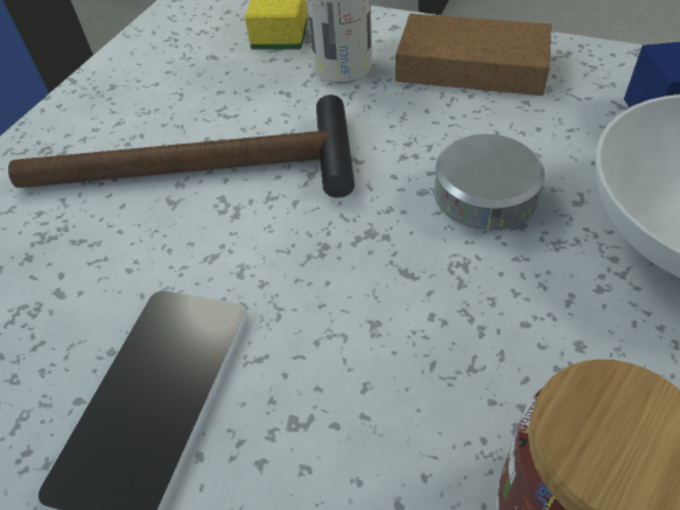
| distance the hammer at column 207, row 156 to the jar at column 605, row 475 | 39.5 cm. |
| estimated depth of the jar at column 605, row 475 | 25.1 cm. |
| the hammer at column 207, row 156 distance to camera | 52.5 cm. |
